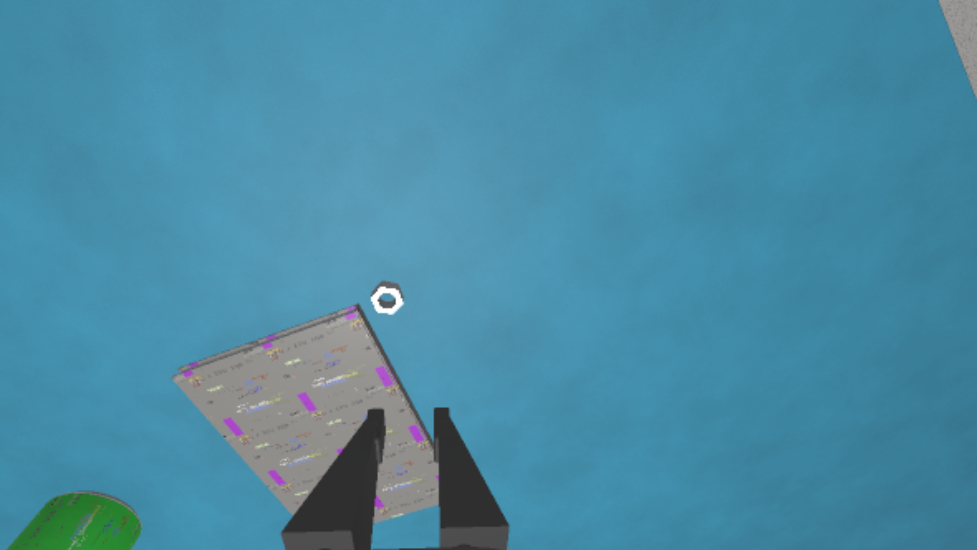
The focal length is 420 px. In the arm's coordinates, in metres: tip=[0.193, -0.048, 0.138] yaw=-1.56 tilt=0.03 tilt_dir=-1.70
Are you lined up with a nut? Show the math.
Nut: pixel (383, 303)
Going straight down, the gripper lands at: (411, 307)
Gap right in the image ≈ -0.016 m
Gap up in the image ≈ 0.006 m
Image right, in the arm's axes = (cos(yaw), sin(yaw)) = (cos(-1.56), sin(-1.56)) = (0.011, -1.000)
Image up, in the arm's axes = (-sin(yaw), cos(yaw)) = (1.000, 0.011)
Move = gap right · image right + gap up · image up = -0.016 · (0.011, -1.000) + 0.006 · (1.000, 0.011) = (0.006, 0.016) m
New position = tip + move = (0.193, -0.048) + (0.006, 0.016) = (0.199, -0.032) m
Length of the move = √(0.006² + 0.016²) = 0.017 m
Lined up (within 0.02 m)? 0.017 < 0.02, so yes
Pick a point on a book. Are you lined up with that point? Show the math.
Book: pixel (315, 410)
Going straight down, the gripper lands at: (411, 307)
Gap right in the image ≈ -0.064 m
Gap up in the image ≈ -0.068 m
Image right, in the arm's axes = (cos(yaw), sin(yaw)) = (cos(-1.56), sin(-1.56)) = (0.011, -1.000)
Image up, in the arm's axes = (-sin(yaw), cos(yaw)) = (1.000, 0.011)
Move = gap right · image right + gap up · image up = -0.064 · (0.011, -1.000) + (-0.068) · (1.000, 0.011) = (-0.069, 0.063) m
New position = tip + move = (0.193, -0.048) + (-0.069, 0.063) = (0.124, 0.015) m
Length of the move = √((-0.069)² + 0.063²) = 0.093 m
Lined up (within 0.02 m)? 0.093 ≥ 0.02, so no
